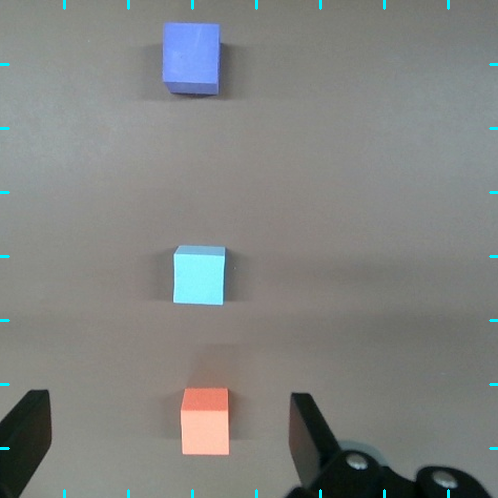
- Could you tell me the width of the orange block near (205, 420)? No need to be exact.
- 6 centimetres or so.
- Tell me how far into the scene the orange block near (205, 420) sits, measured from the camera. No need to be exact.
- 51 centimetres or so.
